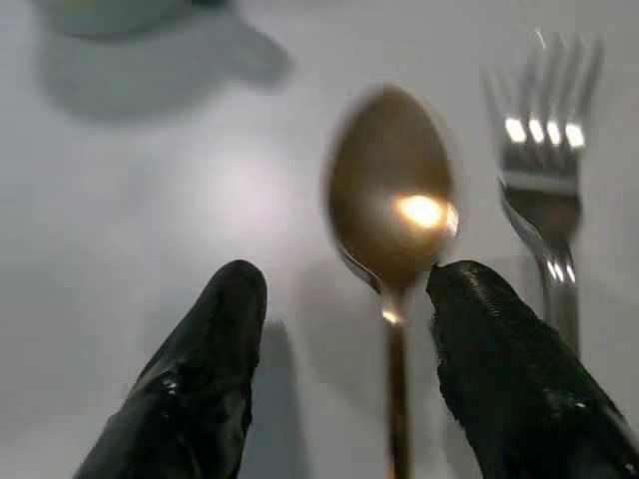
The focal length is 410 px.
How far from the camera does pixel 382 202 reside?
11.5 cm

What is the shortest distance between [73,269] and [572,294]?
14.1 centimetres

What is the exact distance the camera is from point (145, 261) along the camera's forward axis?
11.7 cm

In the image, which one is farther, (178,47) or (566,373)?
(178,47)

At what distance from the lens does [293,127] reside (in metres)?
0.131

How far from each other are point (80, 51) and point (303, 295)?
0.124 metres

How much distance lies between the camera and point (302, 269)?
0.116 meters

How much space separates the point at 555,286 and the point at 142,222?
0.120 metres

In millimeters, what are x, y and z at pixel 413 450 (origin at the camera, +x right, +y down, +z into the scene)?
(23, 52, 98)

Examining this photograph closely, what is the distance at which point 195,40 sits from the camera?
0.148m

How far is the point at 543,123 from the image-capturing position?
5.05 inches

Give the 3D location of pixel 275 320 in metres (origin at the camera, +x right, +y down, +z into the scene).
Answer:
(-0.012, 0.023, 0.112)

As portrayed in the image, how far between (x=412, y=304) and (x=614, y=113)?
3.59 inches

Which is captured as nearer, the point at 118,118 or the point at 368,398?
the point at 368,398

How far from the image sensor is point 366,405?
4.07 inches

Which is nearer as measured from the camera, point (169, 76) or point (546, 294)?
point (546, 294)

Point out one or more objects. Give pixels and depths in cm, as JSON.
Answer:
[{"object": "gold spoon", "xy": [392, 229], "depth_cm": 11.3}, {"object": "fork", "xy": [547, 189], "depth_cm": 12.1}]

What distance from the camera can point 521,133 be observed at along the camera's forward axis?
0.419 ft
